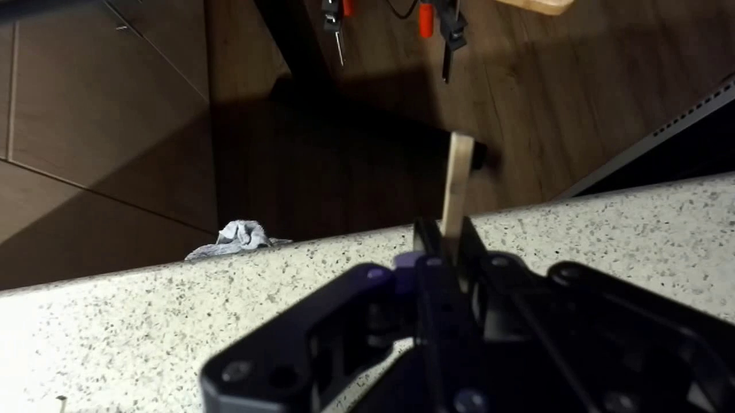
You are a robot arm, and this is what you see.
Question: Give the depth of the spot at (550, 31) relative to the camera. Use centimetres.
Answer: 132.6

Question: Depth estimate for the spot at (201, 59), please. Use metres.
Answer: 1.248

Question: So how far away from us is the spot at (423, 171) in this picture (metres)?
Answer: 1.264

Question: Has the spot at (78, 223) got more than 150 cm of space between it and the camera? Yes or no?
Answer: No

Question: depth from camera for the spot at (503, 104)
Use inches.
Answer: 50.8

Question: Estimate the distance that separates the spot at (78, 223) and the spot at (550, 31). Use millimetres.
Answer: 1354

